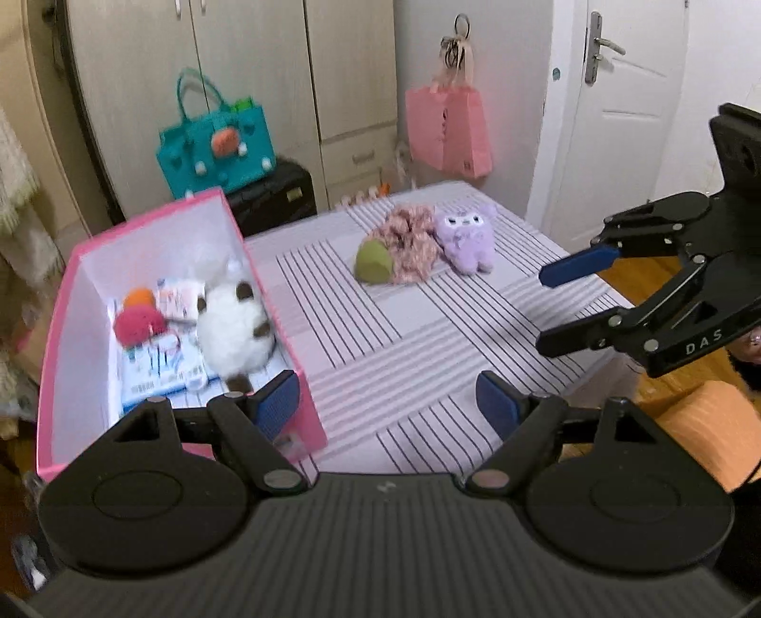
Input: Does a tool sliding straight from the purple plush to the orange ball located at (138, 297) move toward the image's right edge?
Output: No.
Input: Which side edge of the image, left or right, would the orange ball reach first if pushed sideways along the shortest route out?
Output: Left.
